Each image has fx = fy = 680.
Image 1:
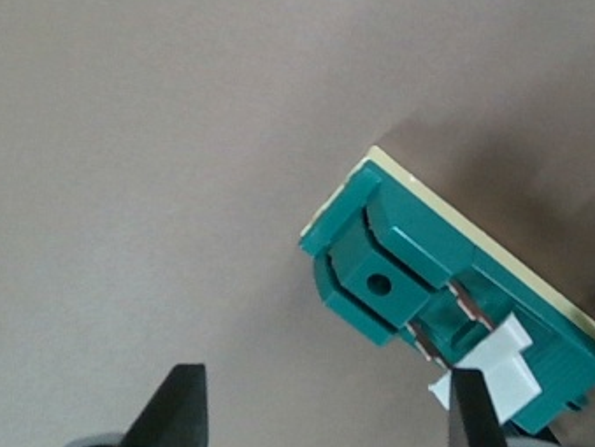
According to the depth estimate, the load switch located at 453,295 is 0.241 m from the camera.
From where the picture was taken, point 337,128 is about 0.263 m away.
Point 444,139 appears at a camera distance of 0.252 m.
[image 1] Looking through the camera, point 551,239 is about 0.256 m away.
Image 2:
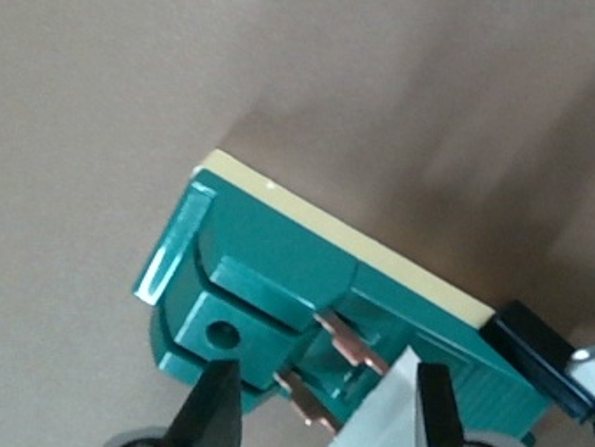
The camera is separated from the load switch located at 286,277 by 0.173 m.
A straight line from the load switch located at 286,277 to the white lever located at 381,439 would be 0.047 m long.
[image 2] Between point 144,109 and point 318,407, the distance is 0.099 m.
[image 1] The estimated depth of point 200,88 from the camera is 0.272 m.
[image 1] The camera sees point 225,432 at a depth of 0.340 m.
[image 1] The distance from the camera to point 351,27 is 0.245 m.
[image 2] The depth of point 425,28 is 0.180 m.
